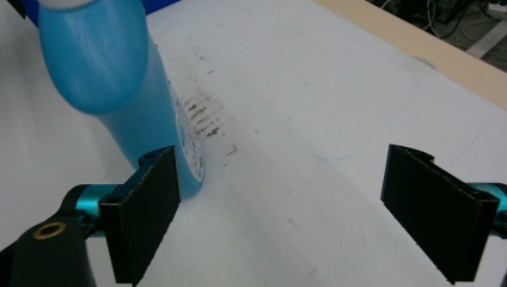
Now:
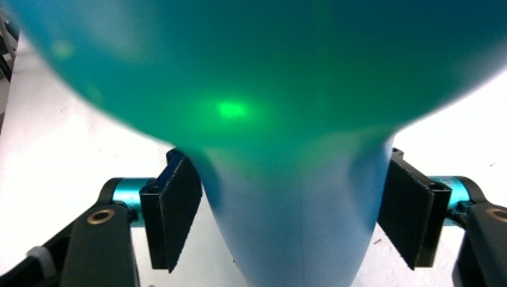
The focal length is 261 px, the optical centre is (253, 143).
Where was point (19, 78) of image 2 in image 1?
out of view
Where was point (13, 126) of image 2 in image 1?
out of view
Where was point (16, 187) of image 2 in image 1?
out of view
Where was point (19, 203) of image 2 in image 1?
out of view
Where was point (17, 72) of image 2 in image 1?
out of view
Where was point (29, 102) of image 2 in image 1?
out of view
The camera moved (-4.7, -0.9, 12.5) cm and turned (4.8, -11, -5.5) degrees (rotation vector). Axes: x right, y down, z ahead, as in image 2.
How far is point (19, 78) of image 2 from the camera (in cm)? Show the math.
Match in image 1: out of view, so can't triangulate
Estimated depth ≈ 30.8 cm
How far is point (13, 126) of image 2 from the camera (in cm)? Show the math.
Match in image 1: out of view, so can't triangulate
Estimated depth ≈ 25.3 cm
